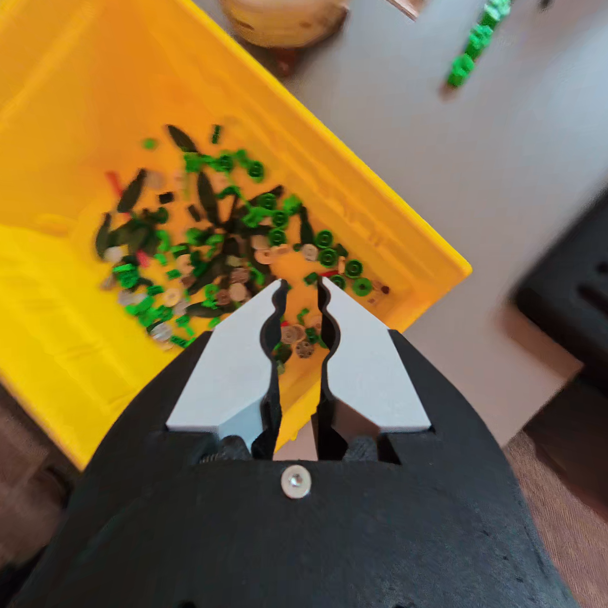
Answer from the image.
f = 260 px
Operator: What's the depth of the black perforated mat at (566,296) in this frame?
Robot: approx. 185 millimeters
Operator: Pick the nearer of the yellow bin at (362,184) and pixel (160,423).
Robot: pixel (160,423)
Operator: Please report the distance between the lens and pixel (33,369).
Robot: approx. 152 millimeters
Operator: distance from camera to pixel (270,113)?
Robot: approx. 145 millimeters
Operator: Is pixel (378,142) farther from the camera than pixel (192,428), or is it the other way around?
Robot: pixel (378,142)
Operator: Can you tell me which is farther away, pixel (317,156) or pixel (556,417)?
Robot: pixel (556,417)
